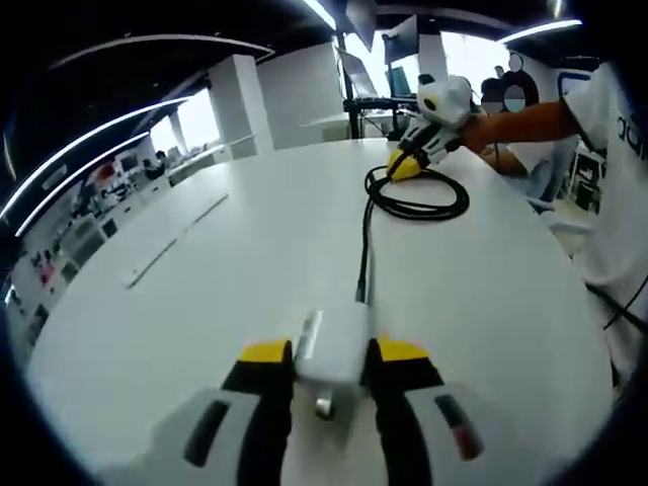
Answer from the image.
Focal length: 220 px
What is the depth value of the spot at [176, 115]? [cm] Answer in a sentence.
The camera is 393.7 cm from the spot at [176, 115].
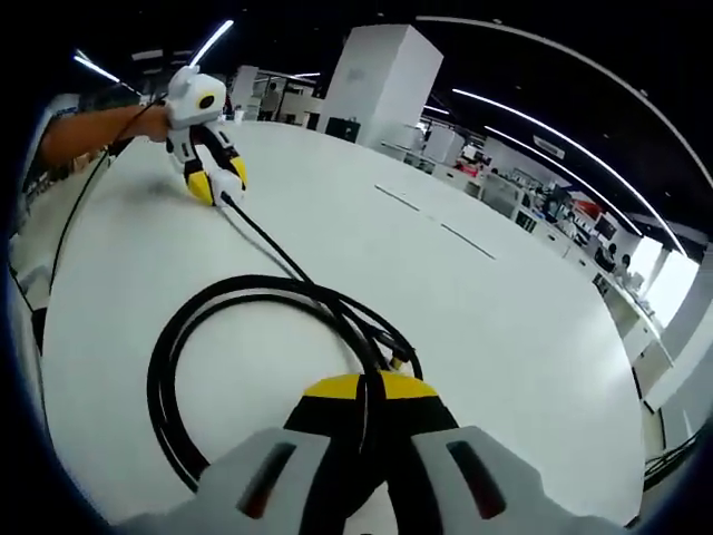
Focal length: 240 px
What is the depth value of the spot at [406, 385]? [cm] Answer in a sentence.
The camera is 9.3 cm from the spot at [406, 385].
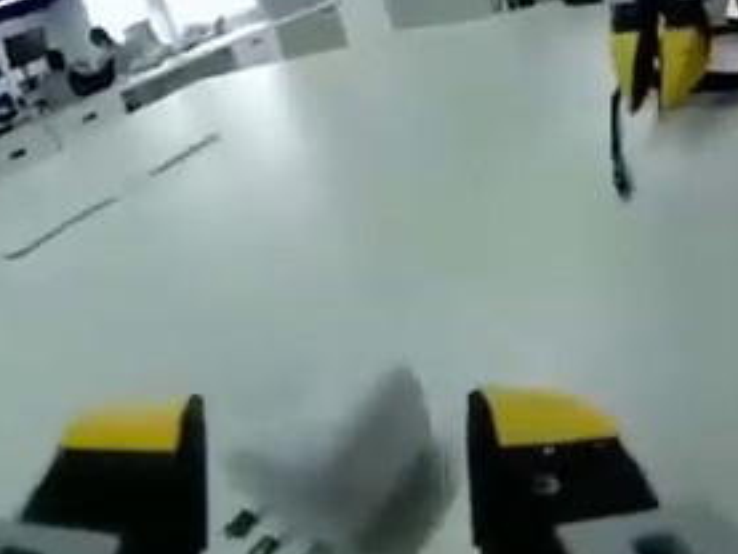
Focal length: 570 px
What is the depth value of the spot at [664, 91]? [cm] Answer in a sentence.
The camera is 25.7 cm from the spot at [664, 91].
